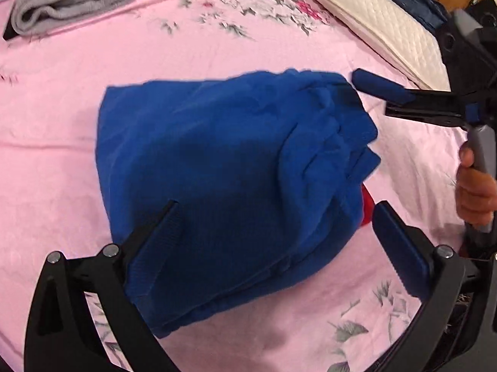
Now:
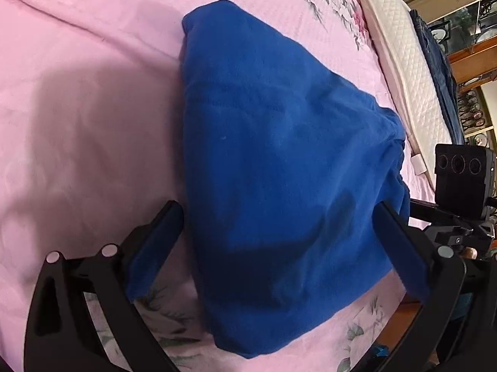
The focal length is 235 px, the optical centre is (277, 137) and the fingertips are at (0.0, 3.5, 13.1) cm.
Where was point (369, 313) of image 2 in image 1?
[376, 304]
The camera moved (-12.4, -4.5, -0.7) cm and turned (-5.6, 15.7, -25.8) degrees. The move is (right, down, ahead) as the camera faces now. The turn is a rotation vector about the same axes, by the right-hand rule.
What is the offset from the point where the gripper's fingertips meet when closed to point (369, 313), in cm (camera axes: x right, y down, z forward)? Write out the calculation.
Match in image 1: (376, 304)
Lens distortion: too large to triangulate
Depth by eye ≈ 18.1 cm
Right of the camera ≈ 9.8 cm
Down from the camera ≈ 18.7 cm
From the fingertips = (right, down, depth) − fingertips = (9.8, 18.7, 18.1) − (0.0, 3.5, 13.1) = (9.8, 15.2, 5.0) cm
Between the fingers? no
